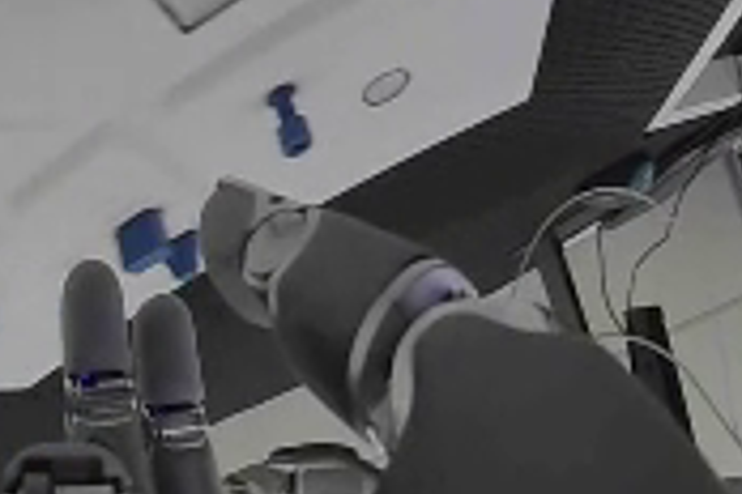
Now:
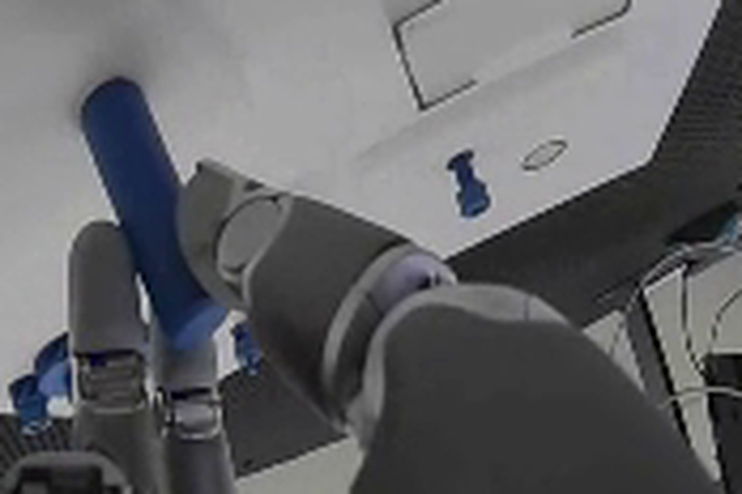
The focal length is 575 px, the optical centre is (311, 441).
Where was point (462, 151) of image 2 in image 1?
[280, 84]
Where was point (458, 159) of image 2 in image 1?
[277, 93]
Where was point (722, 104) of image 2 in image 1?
[605, 34]
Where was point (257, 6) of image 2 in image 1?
out of view
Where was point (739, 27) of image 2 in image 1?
out of view
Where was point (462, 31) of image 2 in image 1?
out of view
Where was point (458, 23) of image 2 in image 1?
out of view
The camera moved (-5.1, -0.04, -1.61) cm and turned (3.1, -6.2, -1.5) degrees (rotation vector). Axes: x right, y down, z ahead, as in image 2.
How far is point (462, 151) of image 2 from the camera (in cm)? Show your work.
In image 1: (280, 84)
Lens distortion: too large to triangulate
Depth by eye ~ 22.1 cm
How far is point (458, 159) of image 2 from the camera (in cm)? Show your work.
In image 1: (277, 93)
Lens distortion: too large to triangulate
Depth by eye ~ 22.1 cm
